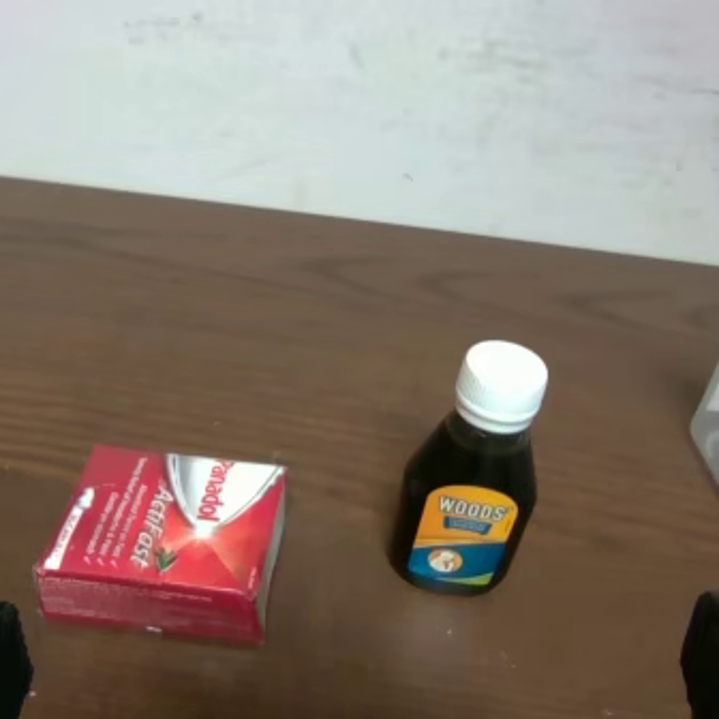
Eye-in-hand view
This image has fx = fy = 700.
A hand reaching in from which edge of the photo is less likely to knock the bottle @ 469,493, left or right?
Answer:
left
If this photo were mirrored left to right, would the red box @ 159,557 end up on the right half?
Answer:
yes
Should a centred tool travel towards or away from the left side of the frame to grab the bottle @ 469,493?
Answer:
away from
